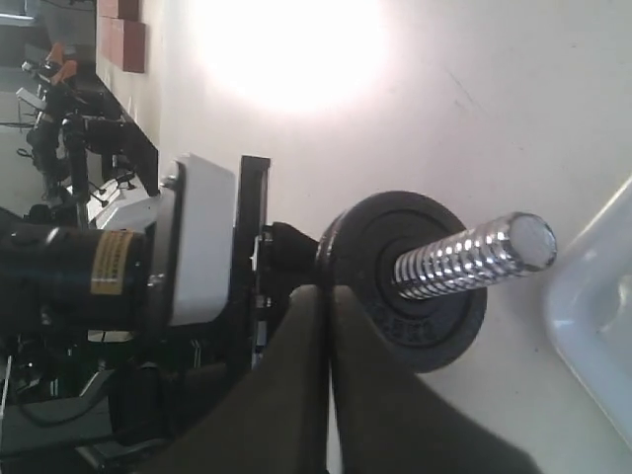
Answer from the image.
Camera distance of point (296,80)? In millimeters, please. Just the number. 478
Relative to the camera, is point (502,353) nearer than point (574,206)? no
Seen from the camera, which is farther off, point (63,216) or point (602,376)? point (63,216)
what is distance of point (570,149) to the camera
In millimeters, please. Just the number. 235
